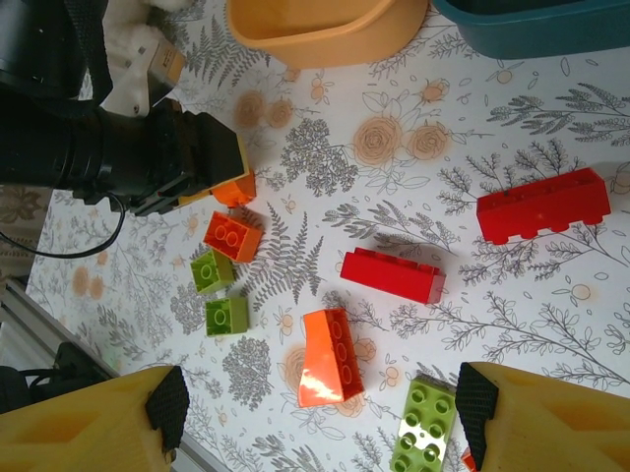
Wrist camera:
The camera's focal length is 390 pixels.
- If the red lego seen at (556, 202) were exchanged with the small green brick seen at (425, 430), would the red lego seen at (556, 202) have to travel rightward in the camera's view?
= no
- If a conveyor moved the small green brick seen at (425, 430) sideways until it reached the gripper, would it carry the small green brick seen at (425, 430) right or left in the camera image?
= left
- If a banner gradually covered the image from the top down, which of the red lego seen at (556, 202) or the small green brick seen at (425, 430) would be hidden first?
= the red lego
